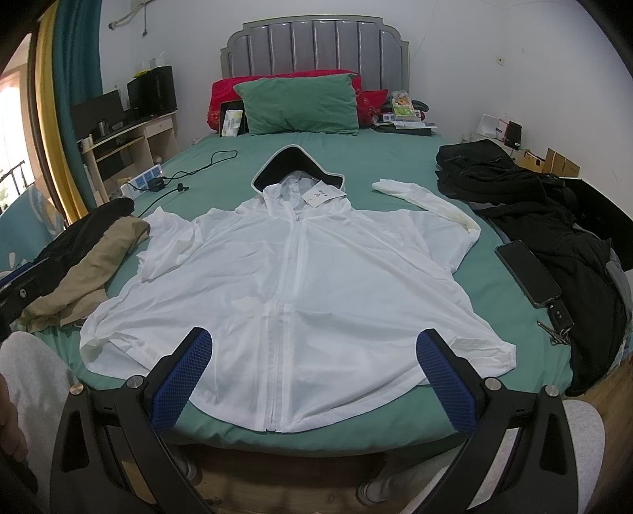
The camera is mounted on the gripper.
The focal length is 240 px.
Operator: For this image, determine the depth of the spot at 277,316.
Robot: 26.9 centimeters
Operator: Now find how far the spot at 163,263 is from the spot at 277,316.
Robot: 26.1 centimeters
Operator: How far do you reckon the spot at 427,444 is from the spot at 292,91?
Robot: 141.5 centimeters
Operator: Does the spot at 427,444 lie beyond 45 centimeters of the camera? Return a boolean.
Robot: false
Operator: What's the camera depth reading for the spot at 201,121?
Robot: 168.9 centimeters
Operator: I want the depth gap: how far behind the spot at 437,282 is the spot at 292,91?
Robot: 73.0 centimeters
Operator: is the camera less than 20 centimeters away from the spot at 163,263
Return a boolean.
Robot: false
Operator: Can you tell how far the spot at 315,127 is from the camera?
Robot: 113.9 centimeters
